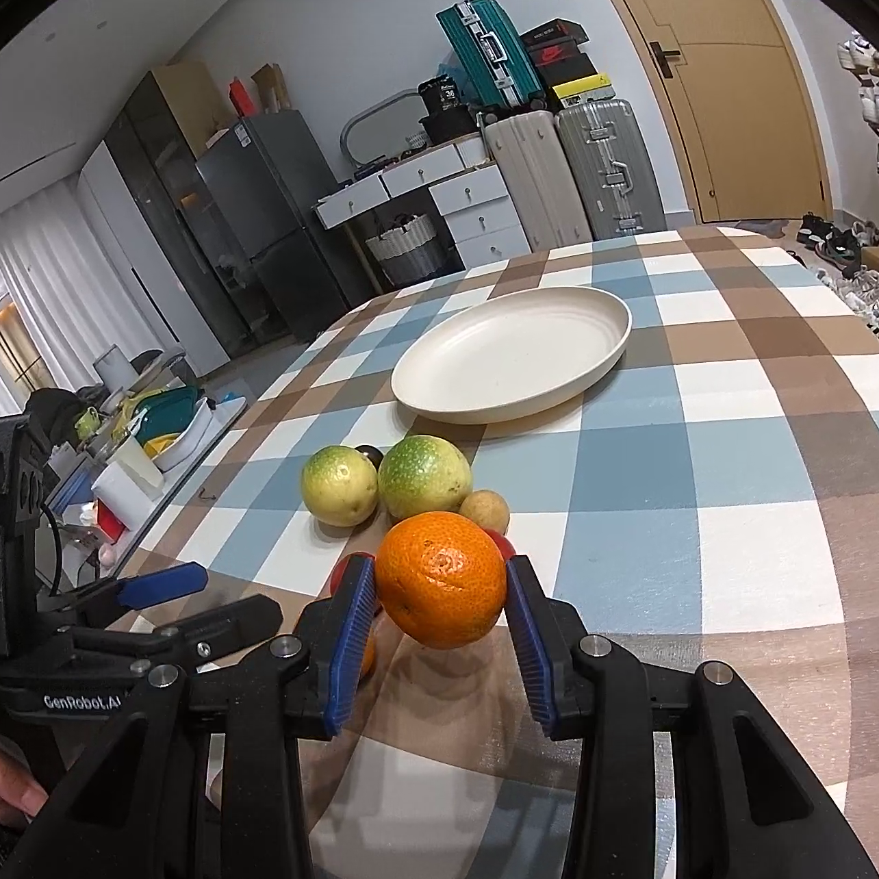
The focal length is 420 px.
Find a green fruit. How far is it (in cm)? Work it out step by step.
Pixel: (424, 471)
Endpoints: (378, 481), (470, 466)
Size in the image = √((470 − 378)² + (481 − 466)²) = 93 px
Real size ≈ 4.7 cm
Depth = focal length × real size ÷ size in the image = 420 × 4.7 ÷ 93 = 21.2 cm
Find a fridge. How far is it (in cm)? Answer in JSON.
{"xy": [264, 172], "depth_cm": 167.4}
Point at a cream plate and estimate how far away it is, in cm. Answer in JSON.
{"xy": [511, 357], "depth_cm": 33.6}
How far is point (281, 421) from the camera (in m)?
0.444
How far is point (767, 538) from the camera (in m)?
0.142
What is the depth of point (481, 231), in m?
1.729
